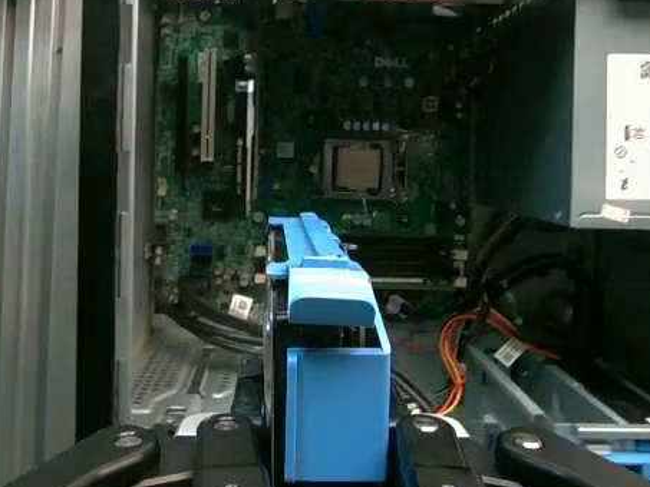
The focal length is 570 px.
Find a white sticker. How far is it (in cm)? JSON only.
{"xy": [646, 85], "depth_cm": 30.0}
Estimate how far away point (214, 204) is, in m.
0.438
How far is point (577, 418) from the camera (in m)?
0.358
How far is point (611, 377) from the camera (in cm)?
38.0
